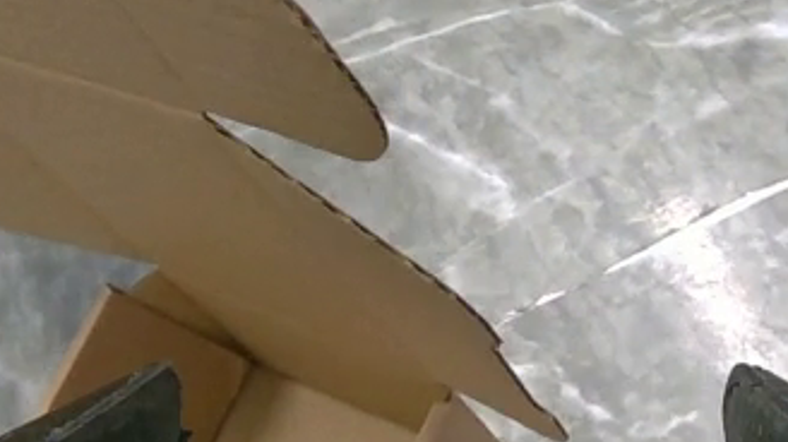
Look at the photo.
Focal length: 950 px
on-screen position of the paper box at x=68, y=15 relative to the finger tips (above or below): above
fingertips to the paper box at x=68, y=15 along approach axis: 3.2 cm
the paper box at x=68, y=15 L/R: left
